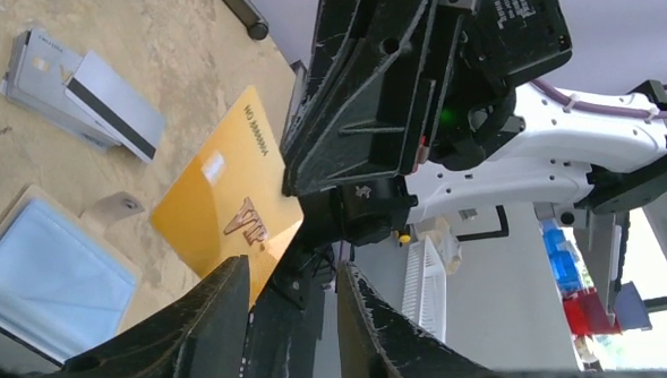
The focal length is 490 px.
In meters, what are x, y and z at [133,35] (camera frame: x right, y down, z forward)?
(-0.186, -0.142, 0.443)

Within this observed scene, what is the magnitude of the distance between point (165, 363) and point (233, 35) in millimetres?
601

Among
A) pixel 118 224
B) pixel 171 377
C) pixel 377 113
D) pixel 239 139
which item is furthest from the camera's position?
pixel 118 224

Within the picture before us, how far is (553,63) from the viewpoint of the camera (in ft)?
1.00

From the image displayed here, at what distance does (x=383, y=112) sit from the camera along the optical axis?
0.24 m

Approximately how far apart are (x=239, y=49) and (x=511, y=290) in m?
2.38

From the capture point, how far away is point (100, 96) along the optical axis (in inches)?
14.33

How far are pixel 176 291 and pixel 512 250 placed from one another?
8.446 feet

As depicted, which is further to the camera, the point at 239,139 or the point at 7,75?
the point at 7,75

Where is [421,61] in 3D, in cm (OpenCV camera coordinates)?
(4.3, -6.2, 23.9)

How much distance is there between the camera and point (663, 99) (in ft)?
1.52

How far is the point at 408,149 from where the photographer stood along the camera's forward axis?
0.25 metres

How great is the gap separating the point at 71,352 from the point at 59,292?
0.04 meters

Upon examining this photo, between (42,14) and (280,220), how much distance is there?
297 millimetres

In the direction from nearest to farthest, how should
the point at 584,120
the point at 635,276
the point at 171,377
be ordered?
the point at 171,377 → the point at 584,120 → the point at 635,276

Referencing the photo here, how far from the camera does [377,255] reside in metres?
0.82

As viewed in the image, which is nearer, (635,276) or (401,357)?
(401,357)

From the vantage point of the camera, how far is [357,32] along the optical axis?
229 millimetres

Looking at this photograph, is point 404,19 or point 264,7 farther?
point 264,7

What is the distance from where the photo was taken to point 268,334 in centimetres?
48.7

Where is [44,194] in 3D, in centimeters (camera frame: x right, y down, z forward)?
(-19.2, 0.3, 31.5)

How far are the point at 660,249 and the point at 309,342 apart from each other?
9.000 feet

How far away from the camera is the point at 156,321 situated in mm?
90
